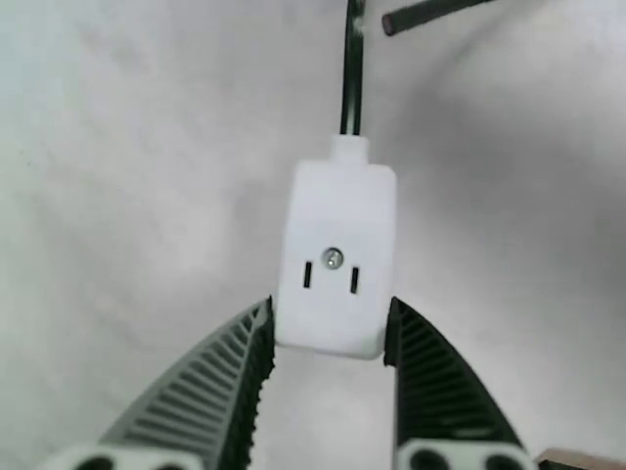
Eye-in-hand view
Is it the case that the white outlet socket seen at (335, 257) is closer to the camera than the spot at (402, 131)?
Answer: Yes
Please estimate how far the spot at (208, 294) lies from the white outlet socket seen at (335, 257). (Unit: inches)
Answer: approx 3.5 in
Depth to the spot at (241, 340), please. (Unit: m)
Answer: 0.106 m or so.
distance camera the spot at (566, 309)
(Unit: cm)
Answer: The spot at (566, 309) sits about 16.0 cm away.
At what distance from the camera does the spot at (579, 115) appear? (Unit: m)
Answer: Approximately 0.147 m.
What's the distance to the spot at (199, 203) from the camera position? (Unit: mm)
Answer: That's 171 mm.
